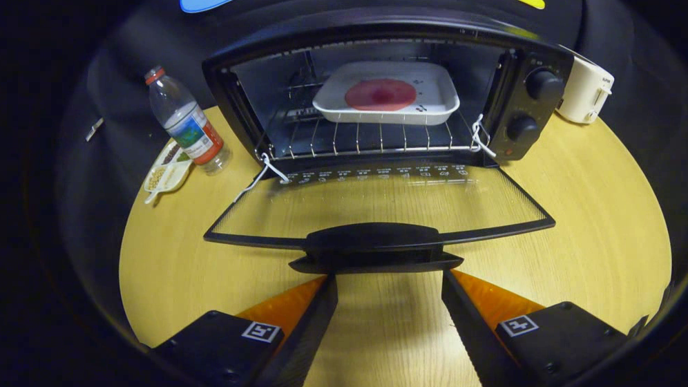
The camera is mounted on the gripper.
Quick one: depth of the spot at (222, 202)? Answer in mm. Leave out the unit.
298
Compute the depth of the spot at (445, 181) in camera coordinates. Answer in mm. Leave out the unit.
240
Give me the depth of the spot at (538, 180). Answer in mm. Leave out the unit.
208
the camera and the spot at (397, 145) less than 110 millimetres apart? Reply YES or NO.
NO
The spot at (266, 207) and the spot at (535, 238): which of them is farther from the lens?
spot at (266, 207)
